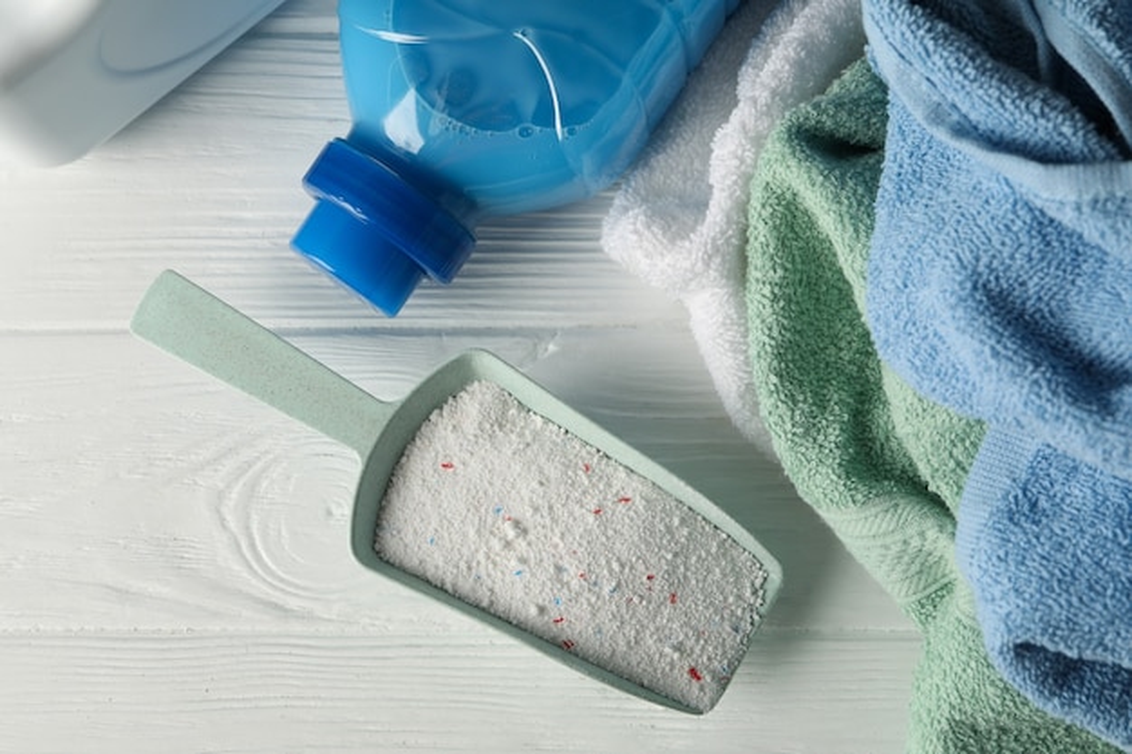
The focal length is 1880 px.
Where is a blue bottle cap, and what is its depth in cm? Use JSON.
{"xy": [377, 228], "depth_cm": 51.0}
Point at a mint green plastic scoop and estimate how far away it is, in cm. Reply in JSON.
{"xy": [393, 429], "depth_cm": 53.7}
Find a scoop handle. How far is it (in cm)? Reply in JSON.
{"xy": [257, 362], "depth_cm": 52.7}
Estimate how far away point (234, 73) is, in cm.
55.8
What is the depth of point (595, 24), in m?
0.51
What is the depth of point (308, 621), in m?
0.56
